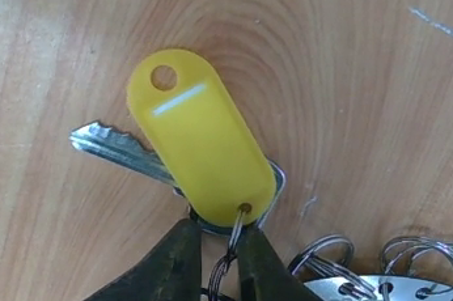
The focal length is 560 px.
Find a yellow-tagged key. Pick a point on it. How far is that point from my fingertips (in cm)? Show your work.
Where the fingertips would meet: at (218, 235), depth ~ 14.9 cm
Yellow-tagged key: at (178, 98), depth ~ 12.8 cm
Ahead = object depth - fingertip depth = 12.8 - 14.9 = -2.1 cm
Right of the fingertips ~ -0.8 cm
Down from the fingertips ~ -3.3 cm
Straight-line distance = sqrt(ahead**2 + right**2 + down**2) = sqrt((-2.1)**2 + (-0.8)**2 + (-3.3)**2) = 4.0 cm
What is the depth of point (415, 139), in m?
0.14
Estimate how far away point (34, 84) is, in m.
0.13
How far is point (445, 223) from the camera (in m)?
0.16
